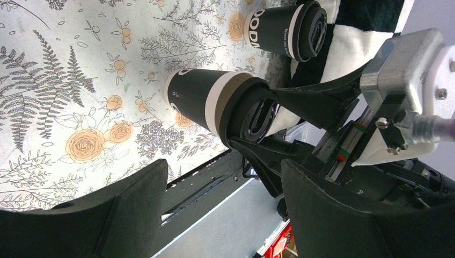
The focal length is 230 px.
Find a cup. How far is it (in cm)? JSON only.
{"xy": [283, 29], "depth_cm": 34.9}
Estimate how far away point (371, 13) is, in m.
0.40
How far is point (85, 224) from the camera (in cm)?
6.2
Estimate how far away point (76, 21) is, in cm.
21.8
